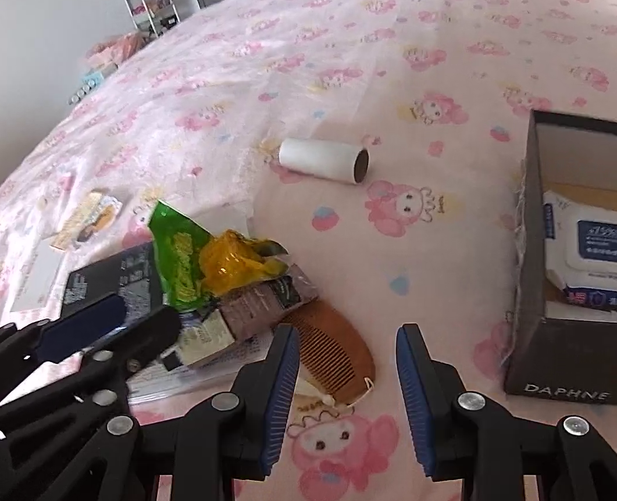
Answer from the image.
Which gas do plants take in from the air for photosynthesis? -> carbon dioxide
Say the depth of the wipes pack at pixel (613, 261). Use cm. -> 20.8 centimeters
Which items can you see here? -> a comb, a white tube, crumpled wrappers, an assortment of flat packets, and a box holding a wipes pack
Of the point at pixel (264, 302) and the white roll at pixel (323, 160), which sits deeper in the scene? -> the white roll
How far do you reckon the wooden comb at pixel (337, 357) is from the point at pixel (264, 302)? Use cm. -> 7.4 centimeters
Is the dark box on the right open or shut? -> It is open, with a pack visible inside.
From this vantage point, how far off is pixel (353, 115)? Use cm. -> 47.0 centimeters
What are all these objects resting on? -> a pink cartoon-print bed cover
